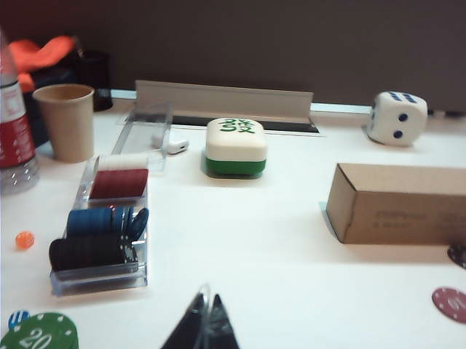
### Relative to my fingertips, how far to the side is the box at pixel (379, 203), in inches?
6 to the right

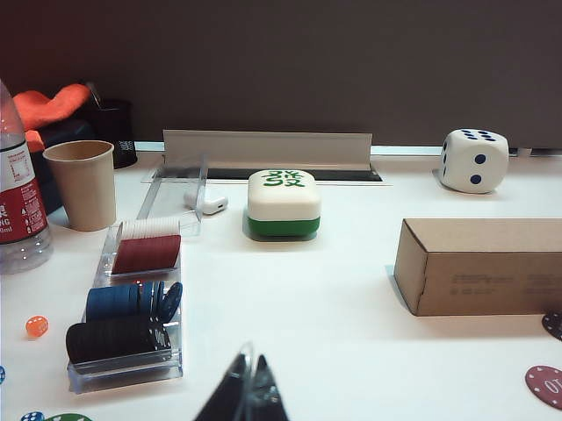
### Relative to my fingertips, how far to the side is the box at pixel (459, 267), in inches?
6 to the right

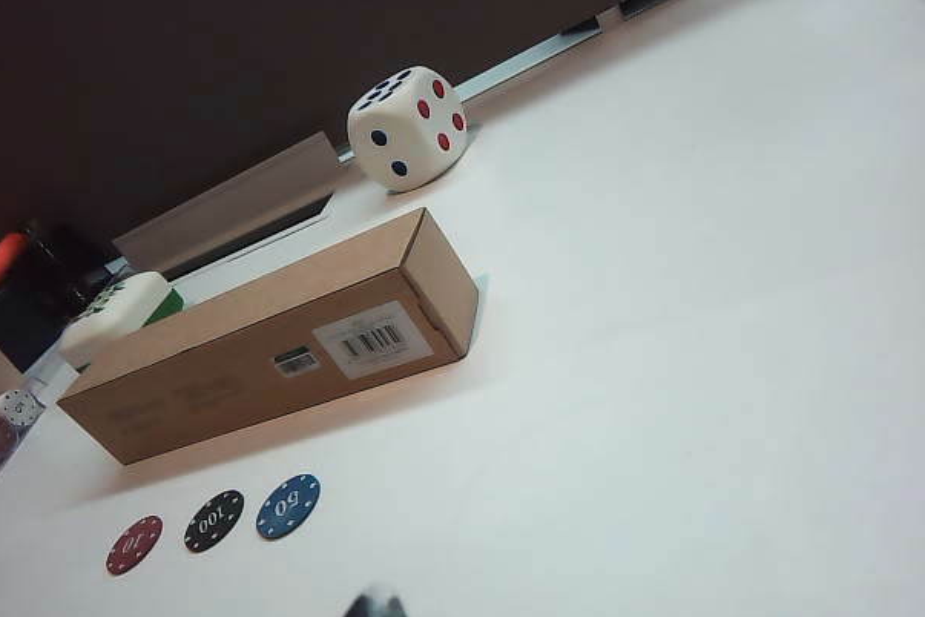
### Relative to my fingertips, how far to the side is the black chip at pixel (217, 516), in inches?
5 to the left

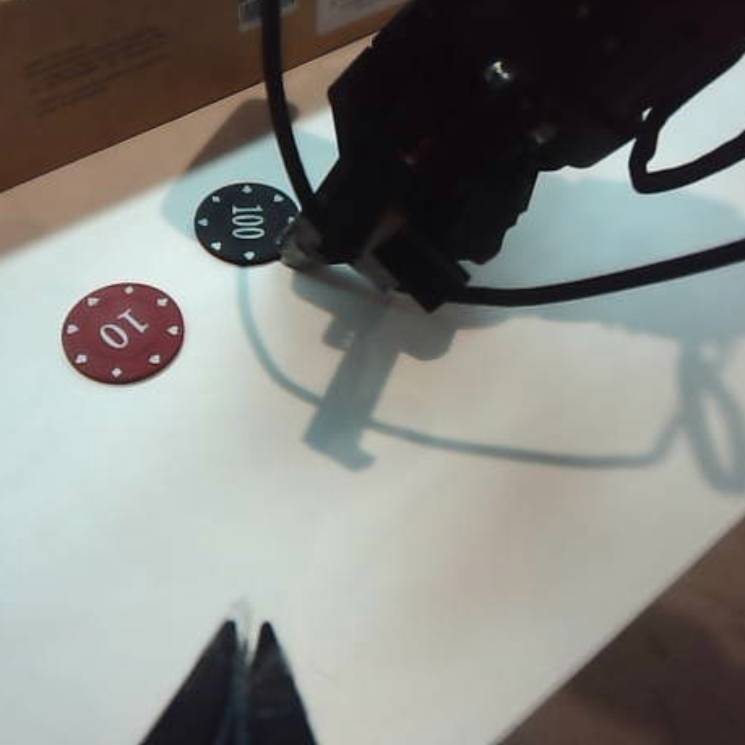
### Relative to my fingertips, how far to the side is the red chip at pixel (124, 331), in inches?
2 to the left

